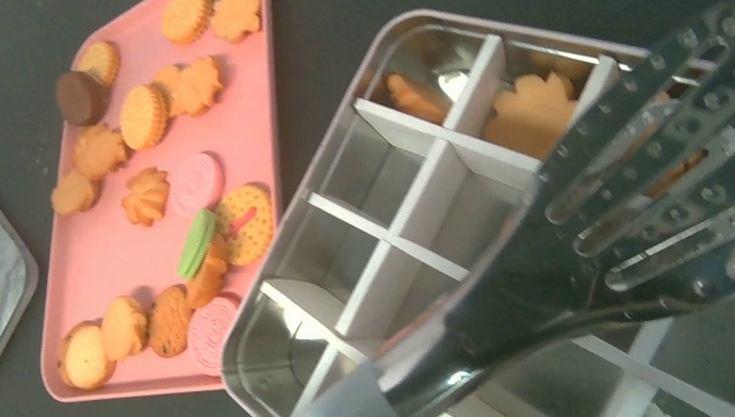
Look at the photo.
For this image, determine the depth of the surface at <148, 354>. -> 28.7 centimetres.
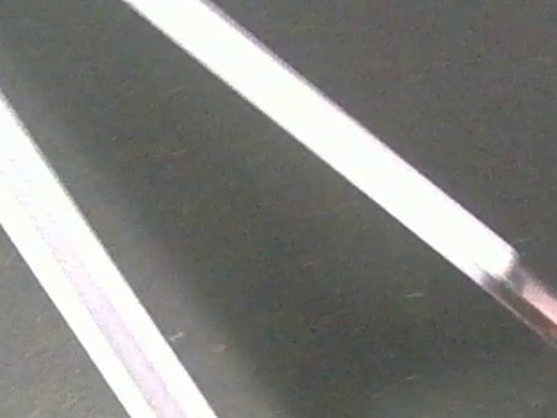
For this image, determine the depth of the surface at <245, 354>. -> 12.2 centimetres.
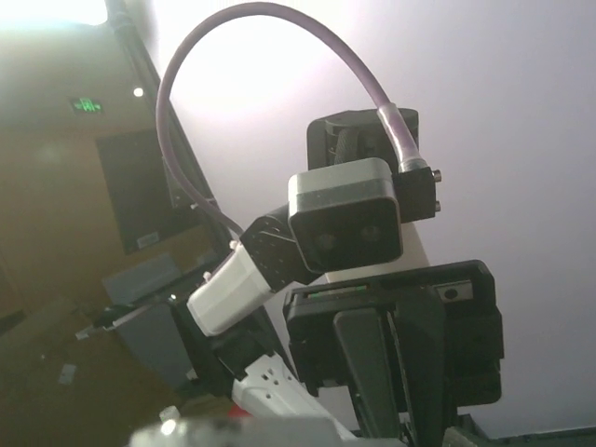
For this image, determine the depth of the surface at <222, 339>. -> 47.0 centimetres.
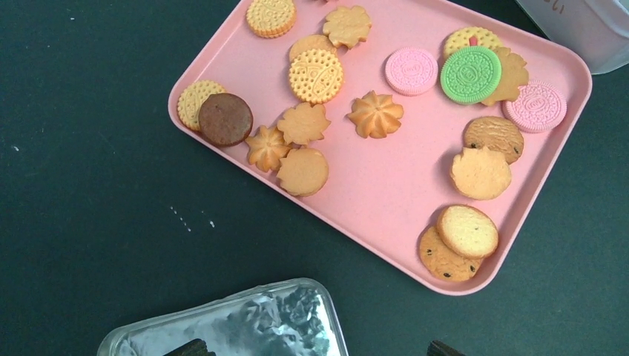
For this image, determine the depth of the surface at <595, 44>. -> 23.8 centimetres.
